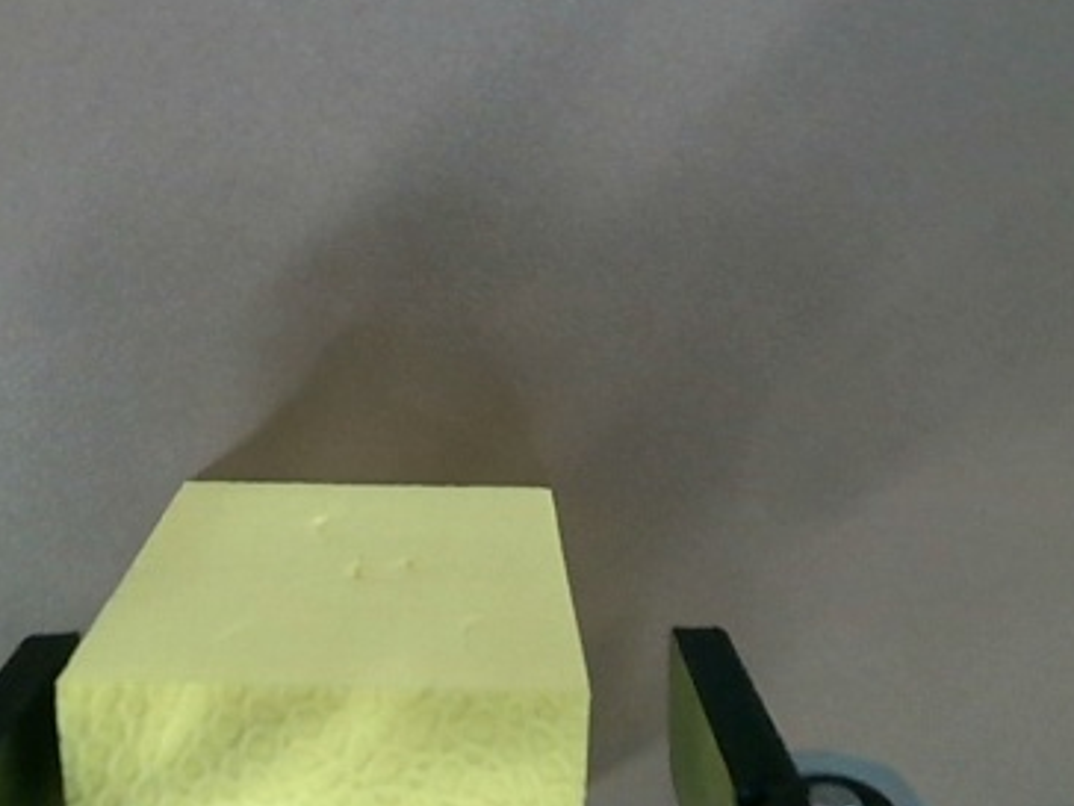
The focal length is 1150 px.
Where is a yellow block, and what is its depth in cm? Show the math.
Position in the image: (323, 701)
Edges: (60, 715), (585, 715)
Size in pixels = 585 - 60 = 525 px
True size ≈ 5.7 cm
Distance = focal length * true size / size in pixels = 1150 * 5.7 / 525 = 12.5 cm
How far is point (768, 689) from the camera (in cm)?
19.1
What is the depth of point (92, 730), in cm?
12.4
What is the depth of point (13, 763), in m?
0.126
